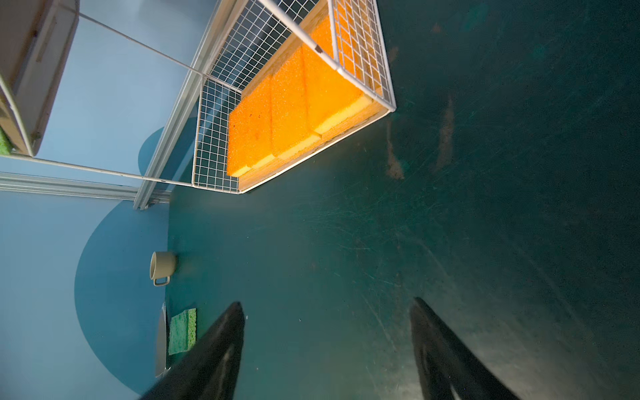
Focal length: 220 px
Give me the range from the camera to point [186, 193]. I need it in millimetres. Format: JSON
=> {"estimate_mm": 662}
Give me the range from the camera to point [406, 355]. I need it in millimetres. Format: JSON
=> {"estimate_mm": 172}
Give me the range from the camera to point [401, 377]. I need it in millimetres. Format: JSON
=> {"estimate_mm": 172}
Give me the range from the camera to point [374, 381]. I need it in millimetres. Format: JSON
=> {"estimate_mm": 187}
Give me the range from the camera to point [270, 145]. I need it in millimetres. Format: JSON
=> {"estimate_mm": 299}
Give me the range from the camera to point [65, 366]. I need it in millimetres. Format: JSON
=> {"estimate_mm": 549}
